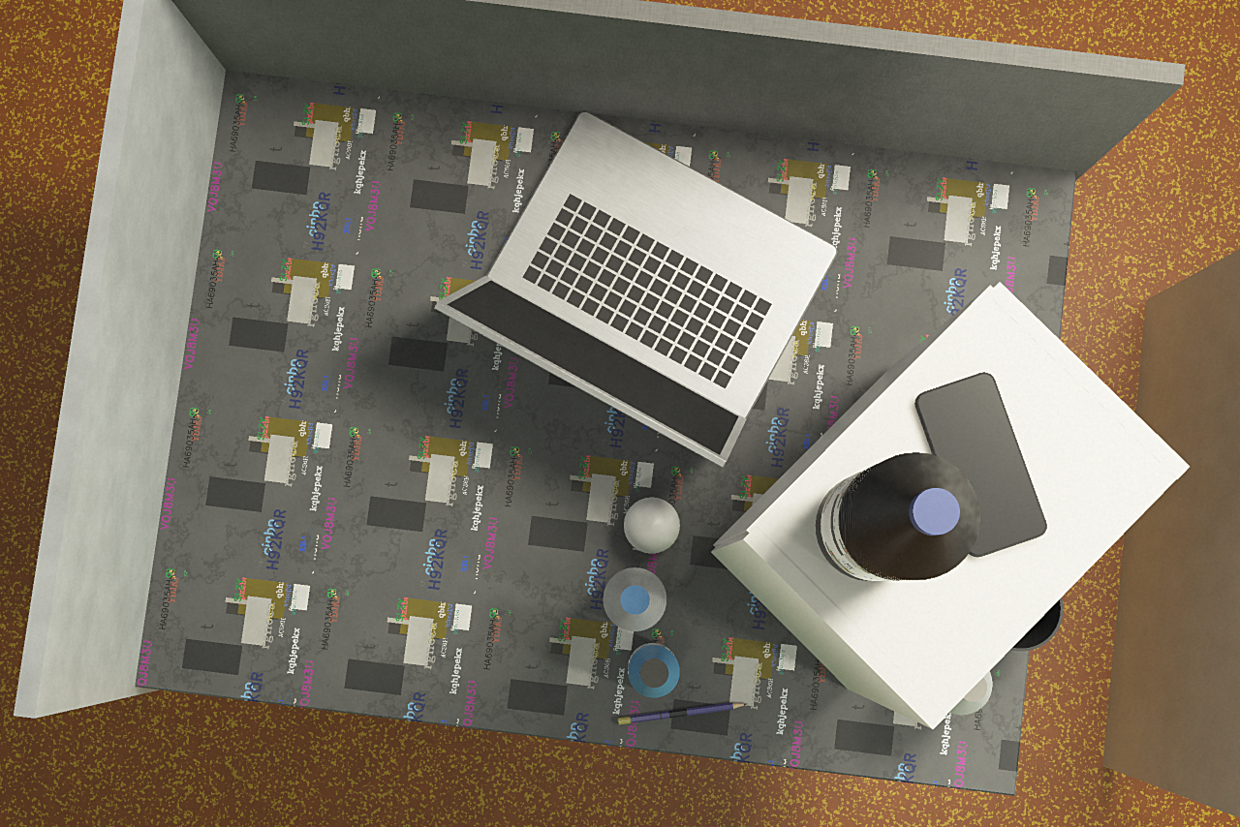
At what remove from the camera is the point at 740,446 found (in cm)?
198.0

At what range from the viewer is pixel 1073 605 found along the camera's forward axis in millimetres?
2758

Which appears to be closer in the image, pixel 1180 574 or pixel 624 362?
pixel 624 362

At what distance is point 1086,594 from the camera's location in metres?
2.760

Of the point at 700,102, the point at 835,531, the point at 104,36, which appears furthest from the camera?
the point at 104,36

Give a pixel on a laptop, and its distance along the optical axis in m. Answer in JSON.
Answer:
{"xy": [648, 287], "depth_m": 1.986}

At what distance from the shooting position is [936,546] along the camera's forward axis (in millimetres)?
1156

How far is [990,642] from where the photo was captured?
4.660 ft

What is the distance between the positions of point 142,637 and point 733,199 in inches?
32.72

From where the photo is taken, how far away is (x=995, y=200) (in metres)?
2.007

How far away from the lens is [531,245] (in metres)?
1.991

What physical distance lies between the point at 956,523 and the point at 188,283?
112.9 centimetres

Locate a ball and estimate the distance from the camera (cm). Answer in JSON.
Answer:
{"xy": [651, 525], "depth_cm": 190.9}

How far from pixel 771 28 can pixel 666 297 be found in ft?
1.335

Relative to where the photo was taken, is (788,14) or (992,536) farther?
(788,14)

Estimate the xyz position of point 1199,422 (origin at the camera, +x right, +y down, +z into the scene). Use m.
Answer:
(0.816, 0.013, 2.460)

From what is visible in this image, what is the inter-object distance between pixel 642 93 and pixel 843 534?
797 mm

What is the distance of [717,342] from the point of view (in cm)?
197.9

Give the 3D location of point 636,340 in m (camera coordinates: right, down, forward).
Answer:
(0.019, -0.083, 1.979)
